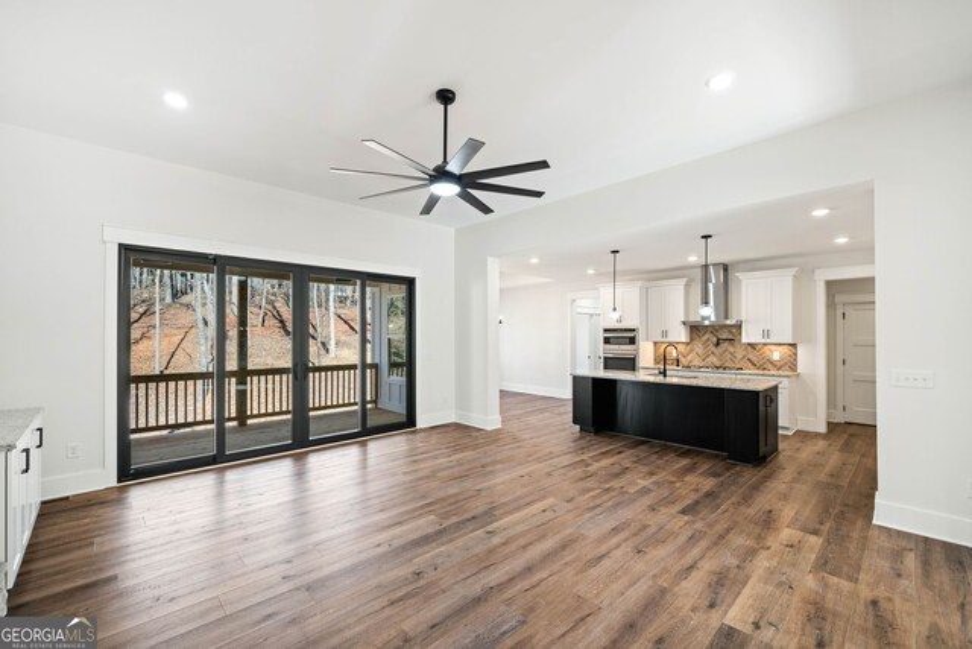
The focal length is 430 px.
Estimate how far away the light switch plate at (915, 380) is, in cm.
302.3
